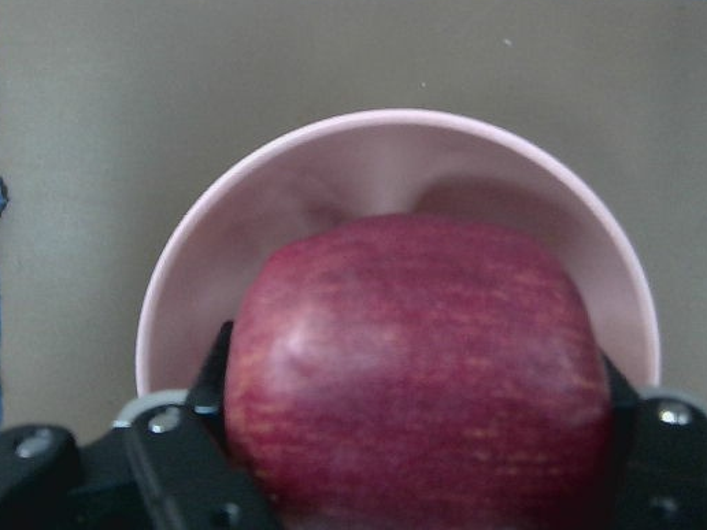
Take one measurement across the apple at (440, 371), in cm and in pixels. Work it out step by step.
Actual size ≈ 6.5 cm
Edges: (228, 371), (604, 371)
Size in the image = 604 − 228 = 376 px
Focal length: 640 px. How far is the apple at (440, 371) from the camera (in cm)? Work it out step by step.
Distance = focal length × actual size ÷ size in the image = 640 × 6.5 ÷ 376 = 11.1 cm
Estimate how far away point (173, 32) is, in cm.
19.1
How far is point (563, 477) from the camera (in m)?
0.10
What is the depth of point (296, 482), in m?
0.10
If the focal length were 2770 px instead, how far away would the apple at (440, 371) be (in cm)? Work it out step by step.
Distance = focal length × actual size ÷ size in the image = 2770 × 6.5 ÷ 376 = 47.9 cm
